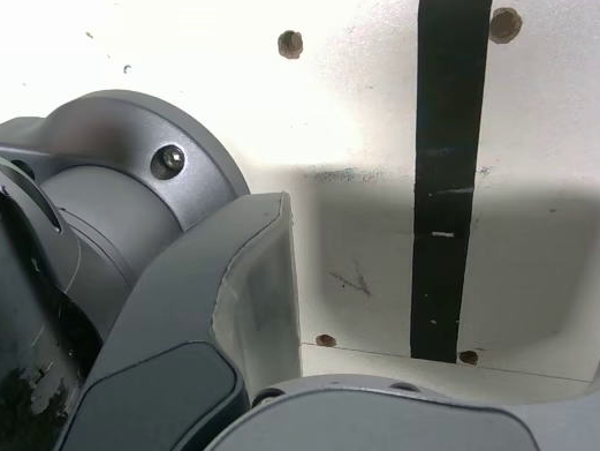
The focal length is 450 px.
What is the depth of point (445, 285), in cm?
18.2
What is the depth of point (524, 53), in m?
0.130
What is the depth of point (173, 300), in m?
0.084
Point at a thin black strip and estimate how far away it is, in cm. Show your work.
Position in the image: (449, 181)
Edges: (415, 171), (474, 176)
Apparent size = √((474 - 415)² + (176 - 171)²) = 59 px
Actual size ≈ 2.0 cm
Depth = focal length × actual size / apparent size = 450 × 2.0 / 59 = 15.3 cm
